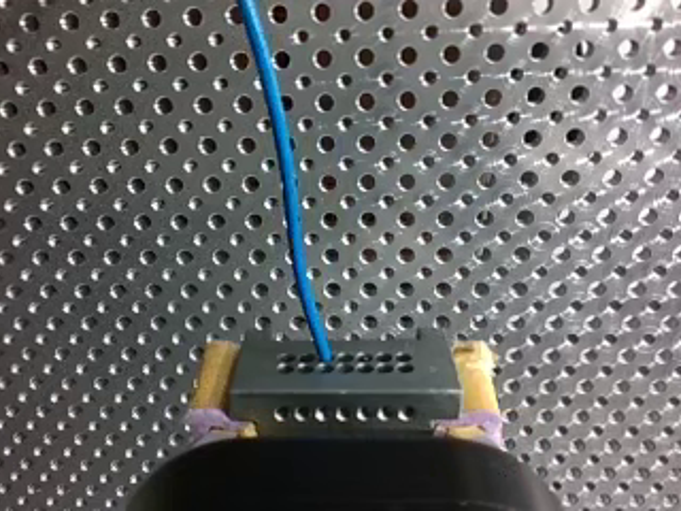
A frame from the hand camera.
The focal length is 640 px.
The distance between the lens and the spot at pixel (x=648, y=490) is thirty-eight centimetres.
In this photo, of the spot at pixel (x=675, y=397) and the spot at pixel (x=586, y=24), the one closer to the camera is the spot at pixel (x=586, y=24).
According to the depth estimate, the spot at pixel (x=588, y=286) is thirty-four centimetres from the camera.
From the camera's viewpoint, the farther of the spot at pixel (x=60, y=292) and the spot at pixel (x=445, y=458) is the spot at pixel (x=60, y=292).
